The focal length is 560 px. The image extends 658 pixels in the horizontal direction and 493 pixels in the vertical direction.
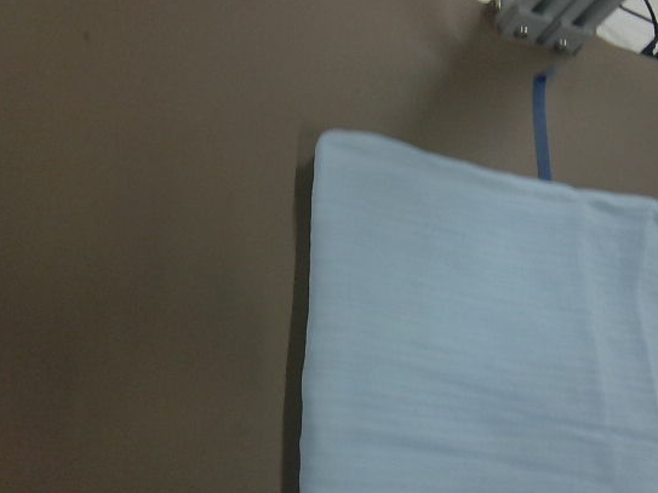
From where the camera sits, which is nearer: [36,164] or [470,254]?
[36,164]

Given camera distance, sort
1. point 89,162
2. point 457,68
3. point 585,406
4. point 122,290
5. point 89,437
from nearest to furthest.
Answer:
point 89,437, point 122,290, point 89,162, point 585,406, point 457,68

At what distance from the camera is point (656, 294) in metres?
0.346

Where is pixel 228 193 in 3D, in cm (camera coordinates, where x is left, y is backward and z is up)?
(5.2, -29.1, 2.7)

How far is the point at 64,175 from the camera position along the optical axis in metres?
0.270

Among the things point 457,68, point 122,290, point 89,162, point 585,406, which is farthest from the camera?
point 457,68

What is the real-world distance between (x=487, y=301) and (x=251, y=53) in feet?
0.643

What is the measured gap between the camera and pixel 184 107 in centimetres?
30.4

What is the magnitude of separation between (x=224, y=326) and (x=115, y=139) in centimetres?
11.1

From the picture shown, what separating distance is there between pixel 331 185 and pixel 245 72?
0.084 meters

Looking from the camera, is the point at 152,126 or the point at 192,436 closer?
the point at 192,436

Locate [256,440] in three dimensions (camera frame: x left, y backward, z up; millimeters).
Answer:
(32, -246, -85)

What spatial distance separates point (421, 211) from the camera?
32.0 cm

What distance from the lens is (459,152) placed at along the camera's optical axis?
0.346m

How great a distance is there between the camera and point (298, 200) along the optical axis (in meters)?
0.301

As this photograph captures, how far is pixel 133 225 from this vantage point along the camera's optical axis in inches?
10.61

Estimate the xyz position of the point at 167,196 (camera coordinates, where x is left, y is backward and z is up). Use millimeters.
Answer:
(80, -280, 25)

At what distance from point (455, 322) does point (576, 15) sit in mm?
229

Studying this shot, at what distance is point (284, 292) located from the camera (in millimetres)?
277

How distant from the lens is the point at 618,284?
0.340 meters

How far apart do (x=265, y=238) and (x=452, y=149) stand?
0.440 feet

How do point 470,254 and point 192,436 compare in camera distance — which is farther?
point 470,254

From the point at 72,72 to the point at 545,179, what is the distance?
0.924ft
